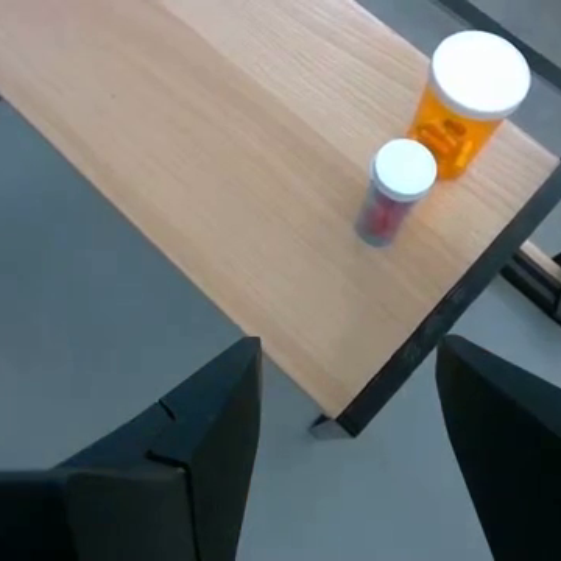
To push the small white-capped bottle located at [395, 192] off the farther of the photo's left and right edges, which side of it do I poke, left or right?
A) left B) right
B)
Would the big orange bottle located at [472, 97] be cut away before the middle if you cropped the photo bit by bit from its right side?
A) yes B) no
A)
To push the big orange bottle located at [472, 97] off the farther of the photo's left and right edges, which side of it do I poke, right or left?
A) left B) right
B)
